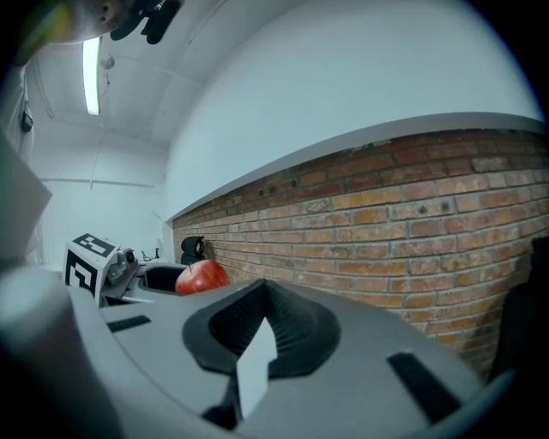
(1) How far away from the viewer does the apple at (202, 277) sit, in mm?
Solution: 144
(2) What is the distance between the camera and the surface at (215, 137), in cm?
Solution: 66.9
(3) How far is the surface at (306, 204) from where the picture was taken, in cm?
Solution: 49.6
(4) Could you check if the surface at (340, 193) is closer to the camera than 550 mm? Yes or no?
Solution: yes
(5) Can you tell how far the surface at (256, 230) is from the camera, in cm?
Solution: 65.9
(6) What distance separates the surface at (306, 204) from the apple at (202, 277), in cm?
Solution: 43.3
